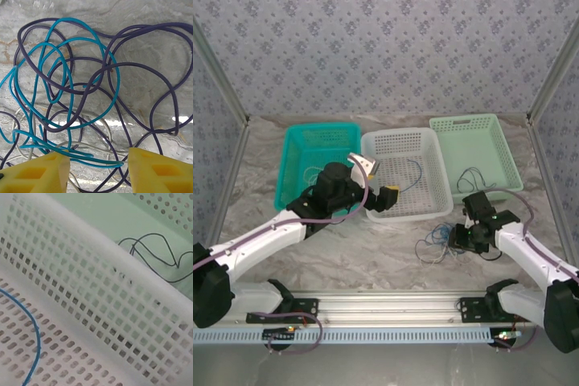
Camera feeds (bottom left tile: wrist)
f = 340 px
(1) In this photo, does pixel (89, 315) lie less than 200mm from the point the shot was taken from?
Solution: no
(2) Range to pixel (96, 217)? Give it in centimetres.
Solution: I'd say 53cm.
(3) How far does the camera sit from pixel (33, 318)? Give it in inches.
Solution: The camera is 14in from pixel (33, 318).
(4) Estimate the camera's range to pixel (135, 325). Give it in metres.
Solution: Roughly 0.33m from the viewpoint.
